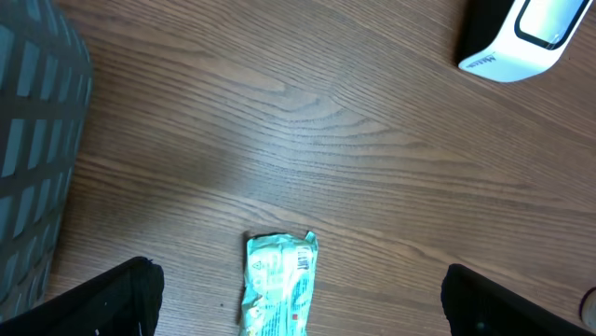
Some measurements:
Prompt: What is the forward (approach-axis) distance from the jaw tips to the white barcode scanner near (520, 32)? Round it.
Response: 26 centimeters from the fingertips.

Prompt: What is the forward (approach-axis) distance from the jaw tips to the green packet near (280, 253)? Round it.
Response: 16 centimeters from the fingertips.

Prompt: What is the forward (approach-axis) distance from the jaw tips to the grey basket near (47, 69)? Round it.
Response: 8 centimeters from the fingertips.

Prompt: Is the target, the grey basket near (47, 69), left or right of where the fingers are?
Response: From what I can see, left.

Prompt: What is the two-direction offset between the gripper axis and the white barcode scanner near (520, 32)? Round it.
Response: Go 22 centimeters right and 6 centimeters up.

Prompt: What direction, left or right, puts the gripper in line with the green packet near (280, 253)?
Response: Left, no doubt.

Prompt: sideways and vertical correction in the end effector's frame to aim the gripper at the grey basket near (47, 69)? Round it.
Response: To center the grey basket near (47, 69) on the tool axis, the gripper moves 12 centimeters left and 5 centimeters up.

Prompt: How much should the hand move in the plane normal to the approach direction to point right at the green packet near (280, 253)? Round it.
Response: The gripper should go 2 centimeters left and 14 centimeters down.

